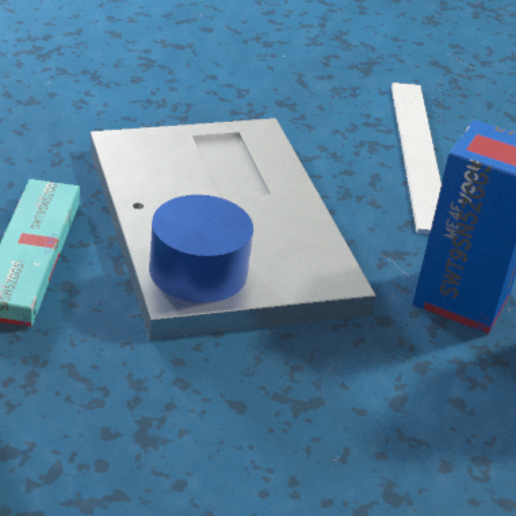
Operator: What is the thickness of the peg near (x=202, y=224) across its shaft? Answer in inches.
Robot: 2.0
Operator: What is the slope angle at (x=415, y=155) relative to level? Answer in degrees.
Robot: 0
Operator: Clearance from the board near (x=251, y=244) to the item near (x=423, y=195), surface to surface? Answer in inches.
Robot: 2.0
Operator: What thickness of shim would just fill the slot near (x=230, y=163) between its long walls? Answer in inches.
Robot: 1.2
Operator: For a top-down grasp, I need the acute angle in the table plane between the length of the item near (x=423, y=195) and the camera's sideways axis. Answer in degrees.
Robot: 90
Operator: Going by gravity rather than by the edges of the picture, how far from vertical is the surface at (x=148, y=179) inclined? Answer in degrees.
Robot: 90
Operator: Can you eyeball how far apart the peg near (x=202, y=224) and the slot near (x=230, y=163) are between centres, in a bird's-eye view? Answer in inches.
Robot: 4.0
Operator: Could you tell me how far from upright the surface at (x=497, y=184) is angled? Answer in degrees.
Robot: 0
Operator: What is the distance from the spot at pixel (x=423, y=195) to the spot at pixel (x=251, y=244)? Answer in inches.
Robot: 6.0
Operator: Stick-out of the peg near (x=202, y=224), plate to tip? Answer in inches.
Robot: 1.2
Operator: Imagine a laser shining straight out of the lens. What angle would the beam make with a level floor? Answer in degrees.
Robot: 38
